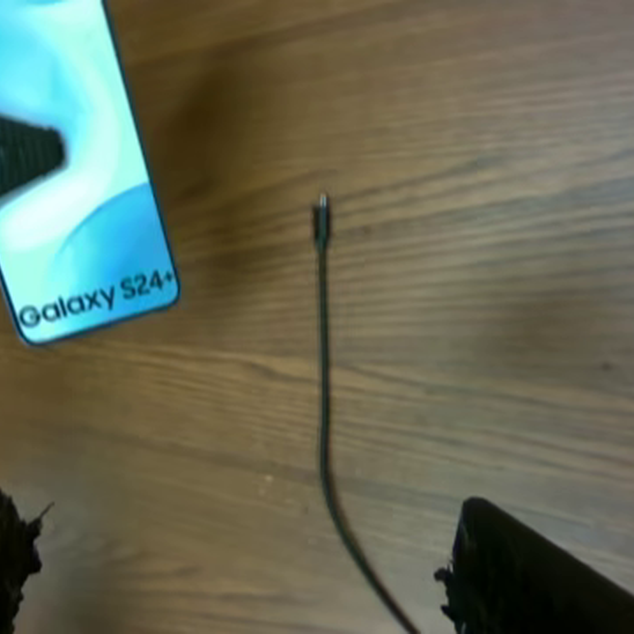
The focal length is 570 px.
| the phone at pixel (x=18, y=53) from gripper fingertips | 22.0 cm |
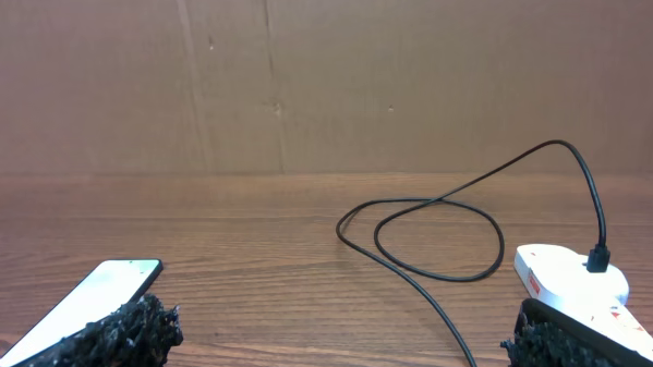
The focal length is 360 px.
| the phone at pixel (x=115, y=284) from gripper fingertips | 38.1 cm |
